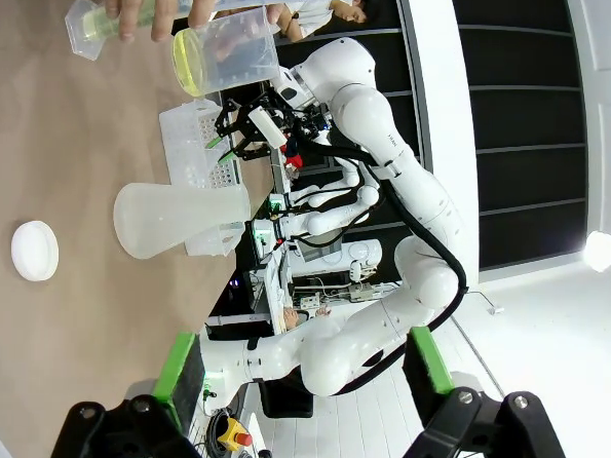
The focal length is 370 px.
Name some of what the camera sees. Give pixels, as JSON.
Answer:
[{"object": "liquid", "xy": [191, 64]}]

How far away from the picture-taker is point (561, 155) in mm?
4368

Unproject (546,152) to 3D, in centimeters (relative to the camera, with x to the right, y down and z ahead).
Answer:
(336.6, -108.2, 435.3)

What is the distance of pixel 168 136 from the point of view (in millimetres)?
610

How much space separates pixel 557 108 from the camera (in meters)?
4.153

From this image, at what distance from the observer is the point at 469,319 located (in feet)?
13.495

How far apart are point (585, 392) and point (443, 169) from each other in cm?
302.0

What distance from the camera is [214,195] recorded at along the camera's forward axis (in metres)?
0.435

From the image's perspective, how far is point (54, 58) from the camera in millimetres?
306

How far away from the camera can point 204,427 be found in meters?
0.859

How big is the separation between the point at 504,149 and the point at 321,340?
452.4 centimetres

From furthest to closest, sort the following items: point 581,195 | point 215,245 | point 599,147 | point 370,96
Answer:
1. point 581,195
2. point 599,147
3. point 215,245
4. point 370,96

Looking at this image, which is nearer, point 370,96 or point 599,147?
point 370,96

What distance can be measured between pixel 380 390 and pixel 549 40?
4.969 m

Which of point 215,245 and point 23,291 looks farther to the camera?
point 215,245

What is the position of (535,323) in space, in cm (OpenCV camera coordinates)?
(271.1, 110.8, 369.4)

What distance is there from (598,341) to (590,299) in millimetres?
942

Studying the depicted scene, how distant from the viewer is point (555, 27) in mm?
3780
